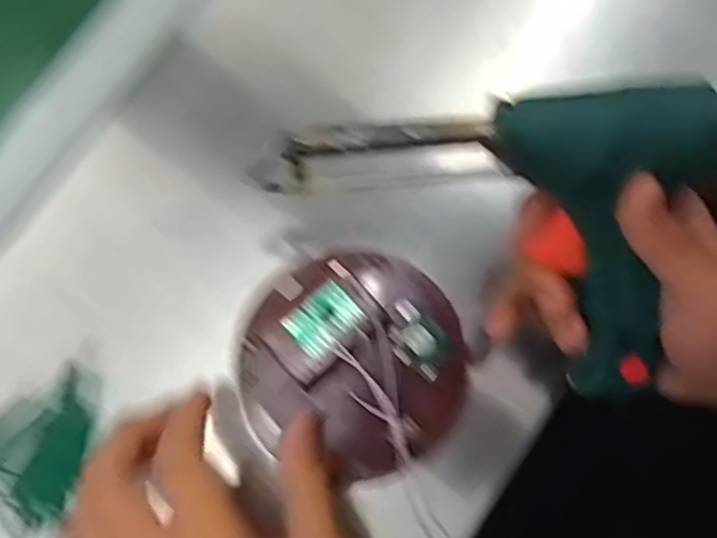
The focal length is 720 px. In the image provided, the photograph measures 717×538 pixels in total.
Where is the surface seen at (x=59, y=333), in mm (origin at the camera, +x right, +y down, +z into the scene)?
(-166, 36, 401)

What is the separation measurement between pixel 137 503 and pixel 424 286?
18.3 centimetres

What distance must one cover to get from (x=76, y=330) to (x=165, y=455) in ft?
0.431

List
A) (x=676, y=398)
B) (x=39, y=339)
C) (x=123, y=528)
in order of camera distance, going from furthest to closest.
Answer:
(x=39, y=339) → (x=676, y=398) → (x=123, y=528)

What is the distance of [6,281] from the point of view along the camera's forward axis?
40.9 cm

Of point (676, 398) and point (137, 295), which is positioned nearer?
point (676, 398)

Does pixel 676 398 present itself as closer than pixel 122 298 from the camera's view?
Yes

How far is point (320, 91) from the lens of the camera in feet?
1.677

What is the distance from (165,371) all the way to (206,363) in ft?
0.078

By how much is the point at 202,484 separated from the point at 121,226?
17.4cm

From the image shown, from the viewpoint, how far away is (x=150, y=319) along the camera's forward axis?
1.315 ft

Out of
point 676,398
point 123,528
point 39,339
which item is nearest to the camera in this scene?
point 123,528

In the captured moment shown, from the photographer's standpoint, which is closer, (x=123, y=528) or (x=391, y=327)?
(x=123, y=528)

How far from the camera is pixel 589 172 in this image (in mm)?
285

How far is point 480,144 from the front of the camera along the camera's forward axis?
0.289 m

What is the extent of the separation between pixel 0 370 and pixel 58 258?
68 millimetres

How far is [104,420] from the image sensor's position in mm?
384

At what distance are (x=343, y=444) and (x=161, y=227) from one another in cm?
15.9

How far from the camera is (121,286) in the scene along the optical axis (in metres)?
0.405

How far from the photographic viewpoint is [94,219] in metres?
0.411

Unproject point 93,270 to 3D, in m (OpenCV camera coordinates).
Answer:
(-0.149, 0.001, 0.407)

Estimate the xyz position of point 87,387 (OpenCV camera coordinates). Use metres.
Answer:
(-0.146, 0.064, 0.390)

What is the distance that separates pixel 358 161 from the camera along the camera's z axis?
292 millimetres
